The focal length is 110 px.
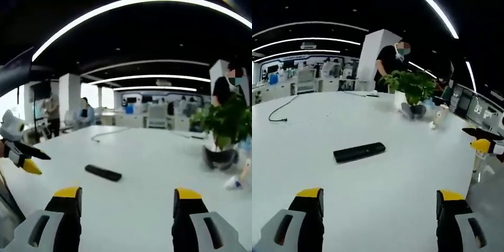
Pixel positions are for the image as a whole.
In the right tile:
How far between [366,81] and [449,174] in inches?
122.78

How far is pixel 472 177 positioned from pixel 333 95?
1.016m

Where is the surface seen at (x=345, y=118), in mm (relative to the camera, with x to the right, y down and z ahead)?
(-145, -33, 478)

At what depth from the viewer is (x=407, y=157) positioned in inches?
12.52

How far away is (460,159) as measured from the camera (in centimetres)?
35.3

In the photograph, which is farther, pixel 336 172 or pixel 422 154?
pixel 422 154

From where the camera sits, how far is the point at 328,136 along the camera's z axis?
33.9cm

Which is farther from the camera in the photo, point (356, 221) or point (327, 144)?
point (327, 144)

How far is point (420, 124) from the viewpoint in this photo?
600 mm

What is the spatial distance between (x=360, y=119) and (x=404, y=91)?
34.1 cm

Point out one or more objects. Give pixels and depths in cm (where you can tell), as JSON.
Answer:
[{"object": "white table", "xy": [286, 157]}, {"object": "remote control", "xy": [359, 152], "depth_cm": 28.6}, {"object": "black cable", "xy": [278, 108]}, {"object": "potted plant", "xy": [411, 88], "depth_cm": 63.1}, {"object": "small bottle", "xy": [437, 118], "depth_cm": 60.1}]

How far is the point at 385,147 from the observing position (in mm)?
328

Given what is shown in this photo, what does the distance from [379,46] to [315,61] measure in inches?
142.80

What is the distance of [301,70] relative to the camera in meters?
1.655

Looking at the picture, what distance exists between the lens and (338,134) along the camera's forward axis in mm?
364

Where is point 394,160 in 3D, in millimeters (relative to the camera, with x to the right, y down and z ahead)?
(46, 97, 297)

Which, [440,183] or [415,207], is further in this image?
[440,183]

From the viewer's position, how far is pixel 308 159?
9.24 inches
